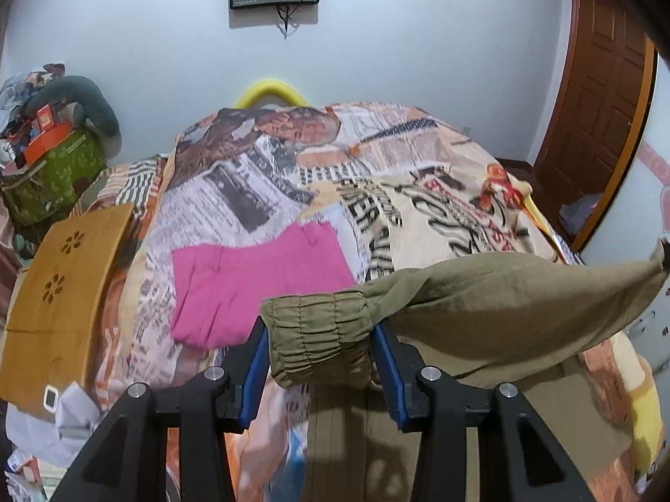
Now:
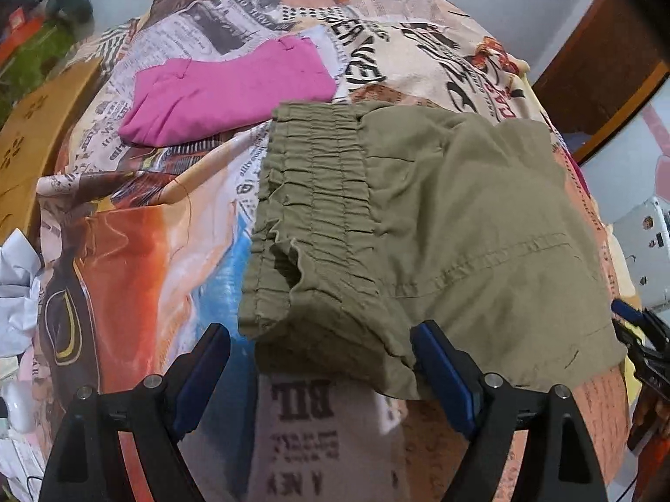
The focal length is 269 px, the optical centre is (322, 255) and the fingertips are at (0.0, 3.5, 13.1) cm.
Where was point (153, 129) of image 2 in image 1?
[202, 336]
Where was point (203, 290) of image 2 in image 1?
[272, 485]
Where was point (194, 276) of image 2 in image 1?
[263, 473]
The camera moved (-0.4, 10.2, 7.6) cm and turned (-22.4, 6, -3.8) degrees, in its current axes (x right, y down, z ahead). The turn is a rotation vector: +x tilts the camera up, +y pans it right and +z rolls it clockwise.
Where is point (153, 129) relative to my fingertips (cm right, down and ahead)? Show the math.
Same point in image 1: (202, 336)
Lens distortion: too large to triangulate
Depth by eye ≈ 21.9 cm
Right of the camera ≈ -17.7 cm
Down from the camera ≈ -13.2 cm
From the fingertips = (right, down, depth) − fingertips = (-17.7, -13.2, 21.9) − (0.0, 3.5, 13.1) = (-17.7, -16.7, 8.8) cm
Between the fingers? no
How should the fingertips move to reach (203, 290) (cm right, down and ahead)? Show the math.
Same point in image 1: (272, 485)
Lens distortion: too large to triangulate
Depth by eye ≈ 15.2 cm
Right of the camera ≈ -7.2 cm
Down from the camera ≈ 2.1 cm
From the fingertips = (right, down, depth) − fingertips = (-7.2, 2.1, 15.2) − (0.0, 3.5, 13.1) = (-7.2, -1.4, 2.1) cm
Between the fingers? no
